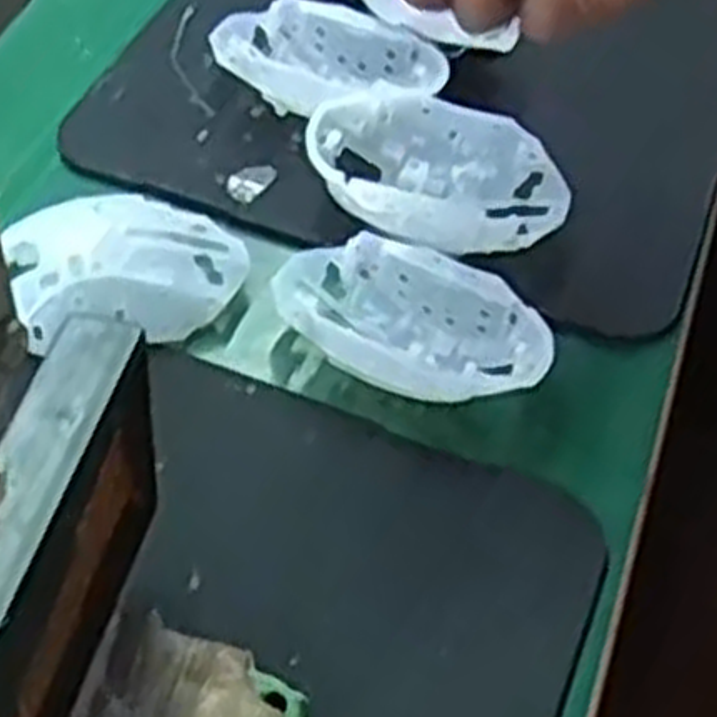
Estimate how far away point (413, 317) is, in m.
0.50
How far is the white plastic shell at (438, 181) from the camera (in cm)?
56.4
